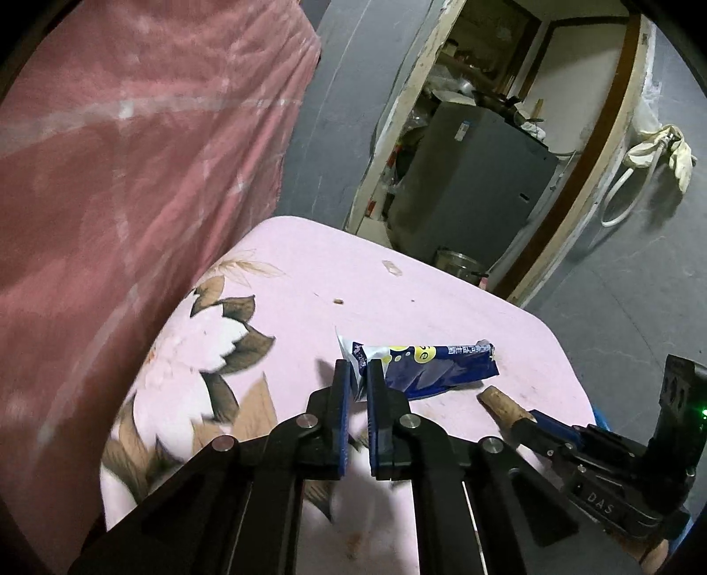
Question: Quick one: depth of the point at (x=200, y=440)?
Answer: 10 cm

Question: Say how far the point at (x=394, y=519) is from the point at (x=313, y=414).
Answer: 8 cm

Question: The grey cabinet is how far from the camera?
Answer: 97 cm

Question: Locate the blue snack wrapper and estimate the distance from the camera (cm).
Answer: (x=431, y=369), 16 cm

